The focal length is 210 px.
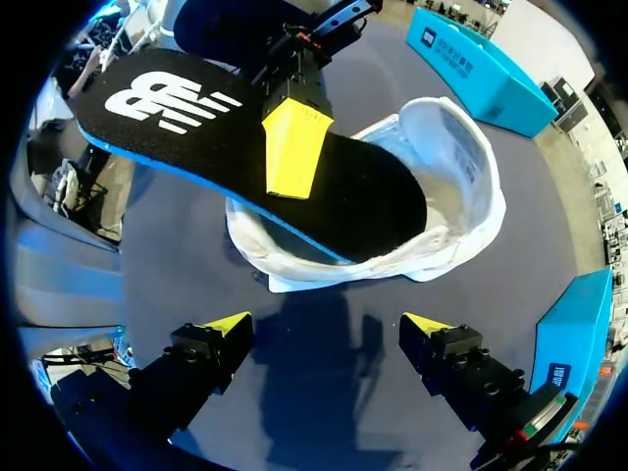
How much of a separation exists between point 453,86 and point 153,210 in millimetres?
601

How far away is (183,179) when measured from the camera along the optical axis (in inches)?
8.70

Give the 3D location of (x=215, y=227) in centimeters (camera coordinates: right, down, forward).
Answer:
(-12.7, -1.6, 20.9)

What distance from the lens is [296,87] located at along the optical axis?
0.219ft

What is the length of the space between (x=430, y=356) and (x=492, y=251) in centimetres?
23.2

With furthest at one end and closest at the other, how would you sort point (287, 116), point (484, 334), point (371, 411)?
point (484, 334) → point (371, 411) → point (287, 116)

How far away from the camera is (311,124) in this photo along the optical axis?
73mm

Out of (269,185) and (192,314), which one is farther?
(192,314)

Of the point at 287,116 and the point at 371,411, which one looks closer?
the point at 287,116

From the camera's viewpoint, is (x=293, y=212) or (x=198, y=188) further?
(x=198, y=188)

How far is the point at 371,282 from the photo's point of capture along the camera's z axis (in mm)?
205

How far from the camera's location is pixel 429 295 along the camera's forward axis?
0.668 ft

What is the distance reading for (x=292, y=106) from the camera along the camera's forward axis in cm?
6.6

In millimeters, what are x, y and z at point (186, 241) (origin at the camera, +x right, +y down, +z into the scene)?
(-166, 1, 203)

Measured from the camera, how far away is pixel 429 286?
20.6cm

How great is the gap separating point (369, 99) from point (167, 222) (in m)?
0.344

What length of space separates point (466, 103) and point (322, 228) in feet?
1.453

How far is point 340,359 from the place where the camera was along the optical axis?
0.185 metres

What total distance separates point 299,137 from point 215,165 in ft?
0.110

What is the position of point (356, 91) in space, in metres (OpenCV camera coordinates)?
(0.048, -0.245, 0.271)

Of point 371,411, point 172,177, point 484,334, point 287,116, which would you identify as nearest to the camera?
point 287,116

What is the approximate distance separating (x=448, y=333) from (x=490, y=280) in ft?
0.688

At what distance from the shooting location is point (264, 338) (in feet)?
0.610
